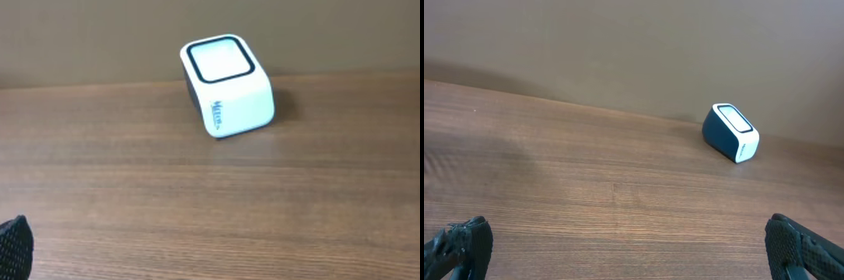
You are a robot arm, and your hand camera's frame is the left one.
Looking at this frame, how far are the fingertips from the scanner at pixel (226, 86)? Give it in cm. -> ~39.2 centimeters
